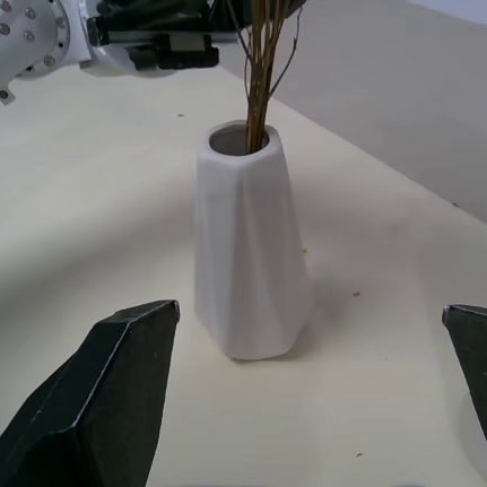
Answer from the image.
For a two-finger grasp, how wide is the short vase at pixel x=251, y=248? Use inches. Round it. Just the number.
2

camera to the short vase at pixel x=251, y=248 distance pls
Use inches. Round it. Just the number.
9

